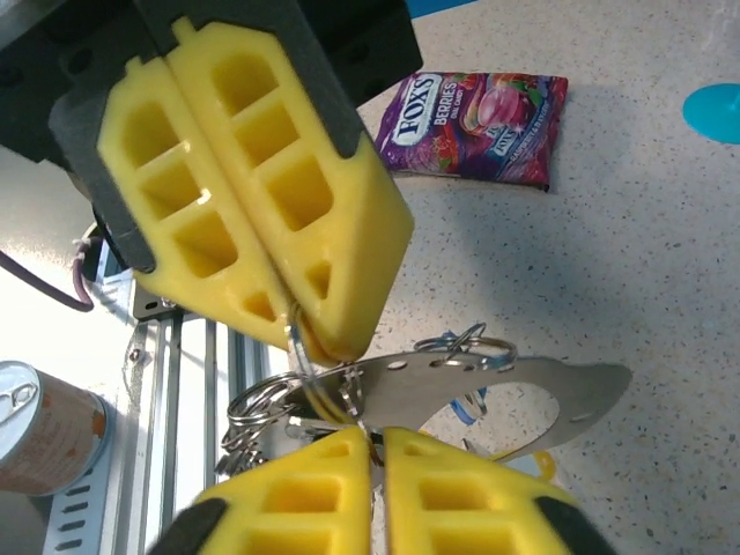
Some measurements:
Are the gripper fingertips closer than 70 centimeters to the purple sweet packet? Reply YES or NO. YES.
